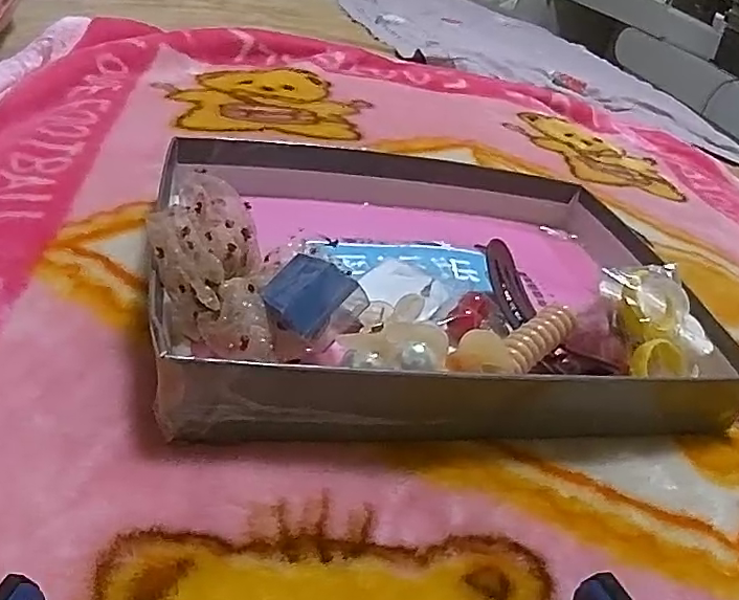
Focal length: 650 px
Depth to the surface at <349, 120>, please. 58.9 cm
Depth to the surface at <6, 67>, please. 51.2 cm
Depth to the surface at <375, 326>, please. 26.4 cm
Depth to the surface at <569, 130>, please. 76.8 cm
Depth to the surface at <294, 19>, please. 106.7 cm
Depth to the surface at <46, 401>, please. 23.0 cm
